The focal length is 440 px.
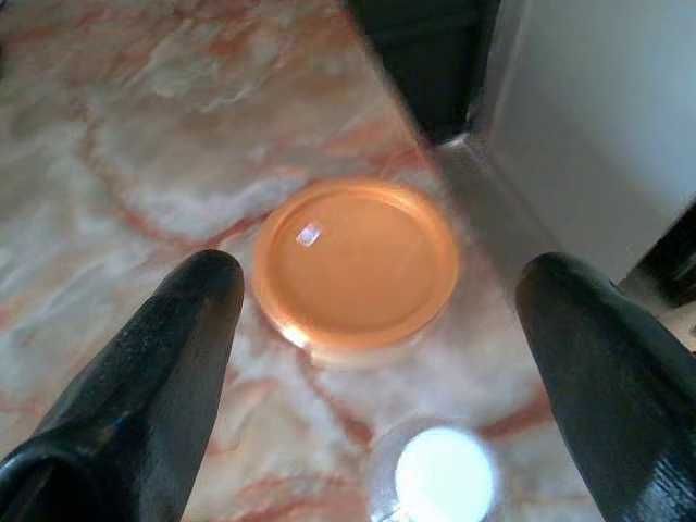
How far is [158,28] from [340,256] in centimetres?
45.0

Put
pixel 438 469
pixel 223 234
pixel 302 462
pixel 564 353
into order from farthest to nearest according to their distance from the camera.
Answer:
pixel 223 234 → pixel 302 462 → pixel 438 469 → pixel 564 353

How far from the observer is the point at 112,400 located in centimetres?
5.7

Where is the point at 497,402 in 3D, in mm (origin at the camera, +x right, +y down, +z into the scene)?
(91, 90, 271)

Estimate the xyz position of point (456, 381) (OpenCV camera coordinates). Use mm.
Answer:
(67, 79, 280)

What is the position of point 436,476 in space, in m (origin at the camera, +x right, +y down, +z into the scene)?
(0.025, 0.064, 0.127)

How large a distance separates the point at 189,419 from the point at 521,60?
3.793 feet

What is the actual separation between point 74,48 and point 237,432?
51.2 cm

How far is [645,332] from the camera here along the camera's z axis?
0.224 feet

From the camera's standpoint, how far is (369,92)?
1.474 feet

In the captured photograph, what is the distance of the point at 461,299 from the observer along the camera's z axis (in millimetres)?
314

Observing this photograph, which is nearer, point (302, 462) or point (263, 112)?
point (302, 462)

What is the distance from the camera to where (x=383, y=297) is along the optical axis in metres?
0.261

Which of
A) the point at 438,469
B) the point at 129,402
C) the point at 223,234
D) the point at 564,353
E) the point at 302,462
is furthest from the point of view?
the point at 223,234

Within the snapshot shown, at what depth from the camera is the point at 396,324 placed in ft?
0.796

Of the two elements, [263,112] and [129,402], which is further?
[263,112]

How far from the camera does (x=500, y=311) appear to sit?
307mm

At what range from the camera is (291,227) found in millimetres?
286

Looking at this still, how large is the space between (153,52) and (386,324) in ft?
1.497

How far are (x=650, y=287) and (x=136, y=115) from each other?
1.162 meters

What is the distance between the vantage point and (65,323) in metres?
0.314

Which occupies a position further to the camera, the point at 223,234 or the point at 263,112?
the point at 263,112

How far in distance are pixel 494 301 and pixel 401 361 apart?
0.265 ft
